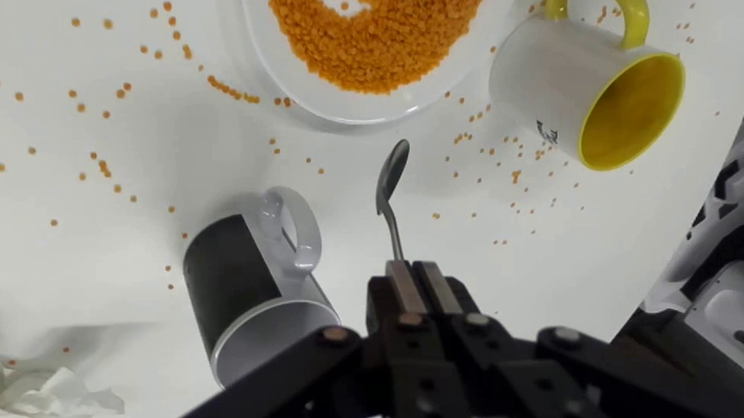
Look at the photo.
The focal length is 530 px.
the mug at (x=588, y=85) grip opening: 4.6 inches
